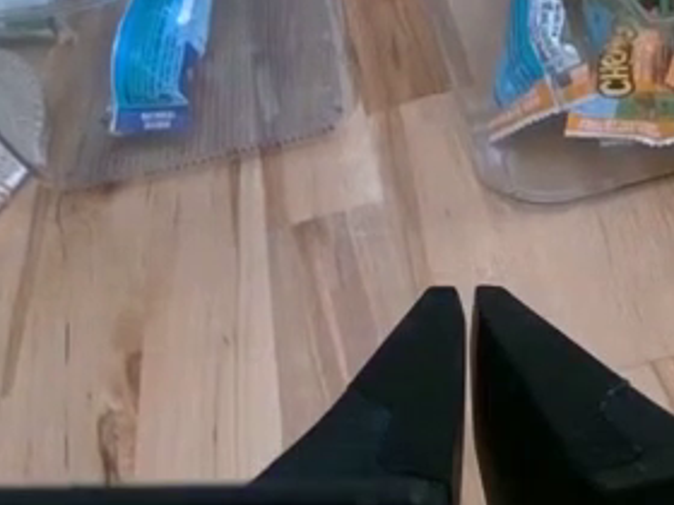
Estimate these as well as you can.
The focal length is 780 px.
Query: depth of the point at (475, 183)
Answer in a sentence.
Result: The point at (475, 183) appears at a camera distance of 10.7 in.
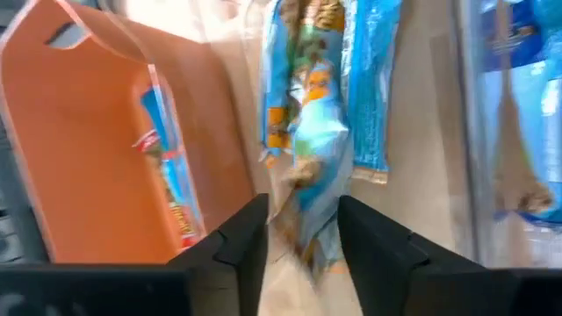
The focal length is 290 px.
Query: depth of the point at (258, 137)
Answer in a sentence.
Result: The point at (258, 137) appears at a camera distance of 10.5 in.
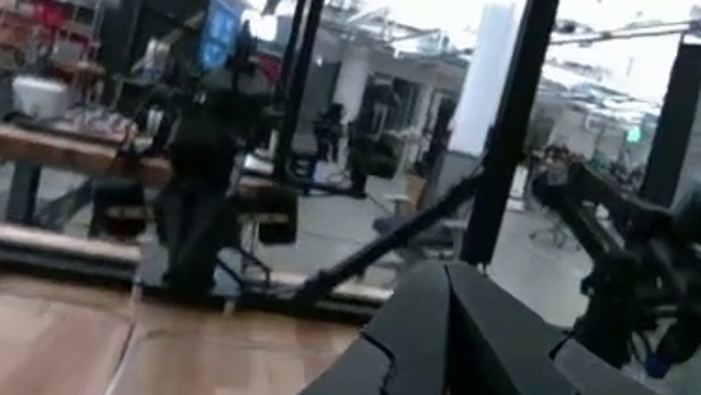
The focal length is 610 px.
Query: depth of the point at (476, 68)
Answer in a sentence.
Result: The point at (476, 68) appears at a camera distance of 184.6 in.
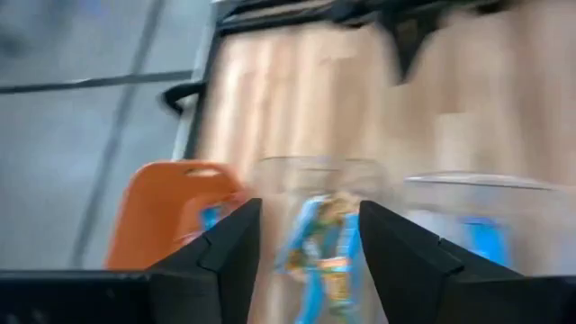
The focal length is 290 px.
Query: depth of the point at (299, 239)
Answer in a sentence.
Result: The point at (299, 239) appears at a camera distance of 16.9 in.
